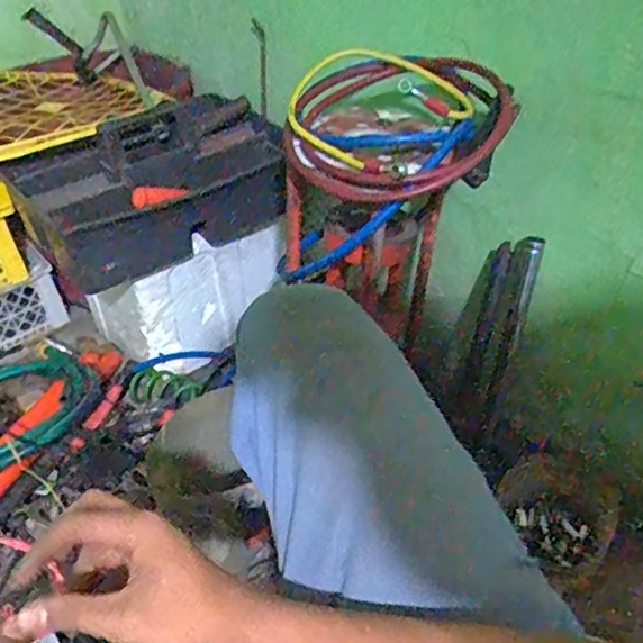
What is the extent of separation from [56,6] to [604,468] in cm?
123.9

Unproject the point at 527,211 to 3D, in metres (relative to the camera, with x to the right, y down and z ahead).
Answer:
(0.256, -0.136, 0.799)

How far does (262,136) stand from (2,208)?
434 millimetres

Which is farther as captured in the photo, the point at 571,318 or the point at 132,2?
the point at 132,2

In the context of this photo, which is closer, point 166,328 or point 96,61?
point 166,328

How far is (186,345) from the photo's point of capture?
3.470 feet

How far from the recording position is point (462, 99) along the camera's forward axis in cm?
70.3

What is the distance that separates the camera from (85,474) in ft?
3.008

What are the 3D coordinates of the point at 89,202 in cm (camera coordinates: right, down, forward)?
(-35.4, -18.1, 98.0)

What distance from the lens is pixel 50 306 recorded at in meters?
1.189

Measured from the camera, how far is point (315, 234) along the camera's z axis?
0.827 m

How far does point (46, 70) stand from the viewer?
4.132 feet

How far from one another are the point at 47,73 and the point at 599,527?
1.220m

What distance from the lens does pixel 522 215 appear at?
2.656 ft

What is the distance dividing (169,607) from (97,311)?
84.1 centimetres

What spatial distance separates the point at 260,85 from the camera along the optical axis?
1.041 meters

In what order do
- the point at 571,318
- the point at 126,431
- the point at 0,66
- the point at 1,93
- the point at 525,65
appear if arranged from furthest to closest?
the point at 0,66, the point at 1,93, the point at 126,431, the point at 571,318, the point at 525,65

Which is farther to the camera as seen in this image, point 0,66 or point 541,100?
point 0,66

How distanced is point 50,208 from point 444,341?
2.074 ft

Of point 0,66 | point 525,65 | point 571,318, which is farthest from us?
point 0,66

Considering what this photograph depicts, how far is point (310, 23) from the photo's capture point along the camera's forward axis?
951 millimetres

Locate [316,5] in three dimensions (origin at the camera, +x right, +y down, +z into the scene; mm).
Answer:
(-7, -448, 911)

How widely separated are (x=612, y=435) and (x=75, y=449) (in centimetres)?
74.0
